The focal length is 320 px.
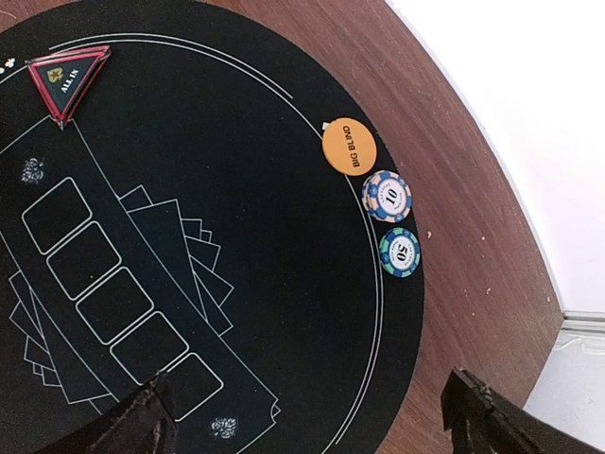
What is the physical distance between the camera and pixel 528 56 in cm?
25.0

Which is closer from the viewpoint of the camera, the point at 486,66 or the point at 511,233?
the point at 486,66

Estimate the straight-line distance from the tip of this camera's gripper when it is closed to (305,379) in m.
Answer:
0.14

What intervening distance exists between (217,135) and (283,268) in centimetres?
10.3

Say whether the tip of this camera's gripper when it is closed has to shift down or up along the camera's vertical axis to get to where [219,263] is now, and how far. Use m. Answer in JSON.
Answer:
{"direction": "up", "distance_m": 0.029}

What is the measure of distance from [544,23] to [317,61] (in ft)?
0.78

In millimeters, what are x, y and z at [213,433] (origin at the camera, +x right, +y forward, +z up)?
(-66, 187, -147)

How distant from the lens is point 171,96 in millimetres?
201

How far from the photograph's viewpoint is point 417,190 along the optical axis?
281 mm

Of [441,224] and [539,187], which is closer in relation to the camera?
[441,224]

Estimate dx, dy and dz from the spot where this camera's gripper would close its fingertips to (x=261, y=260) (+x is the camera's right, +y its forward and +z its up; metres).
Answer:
(-0.033, 0.124, 0.030)

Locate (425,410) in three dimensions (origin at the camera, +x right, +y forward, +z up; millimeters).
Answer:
(116, 263, -181)

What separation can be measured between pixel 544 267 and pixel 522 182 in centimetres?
13.2

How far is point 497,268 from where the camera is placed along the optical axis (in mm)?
321

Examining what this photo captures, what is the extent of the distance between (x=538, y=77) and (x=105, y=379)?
0.47 meters

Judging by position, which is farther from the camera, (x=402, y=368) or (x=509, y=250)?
(x=509, y=250)

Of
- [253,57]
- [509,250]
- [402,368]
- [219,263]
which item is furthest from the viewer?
[509,250]

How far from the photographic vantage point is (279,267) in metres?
0.22

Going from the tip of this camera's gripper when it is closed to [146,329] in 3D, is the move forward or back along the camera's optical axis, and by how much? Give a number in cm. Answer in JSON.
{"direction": "forward", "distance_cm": 8.8}

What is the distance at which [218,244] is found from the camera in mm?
206

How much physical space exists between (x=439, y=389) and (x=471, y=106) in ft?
1.05

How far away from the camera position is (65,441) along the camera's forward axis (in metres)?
0.05

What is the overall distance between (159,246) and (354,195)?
0.15 m

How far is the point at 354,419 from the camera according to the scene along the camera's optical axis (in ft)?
0.76

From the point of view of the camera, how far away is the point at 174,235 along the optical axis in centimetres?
19.5

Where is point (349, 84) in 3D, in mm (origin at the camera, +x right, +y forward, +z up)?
(37, 264, 124)

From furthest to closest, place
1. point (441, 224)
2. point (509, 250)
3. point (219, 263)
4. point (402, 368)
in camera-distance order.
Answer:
1. point (509, 250)
2. point (441, 224)
3. point (402, 368)
4. point (219, 263)
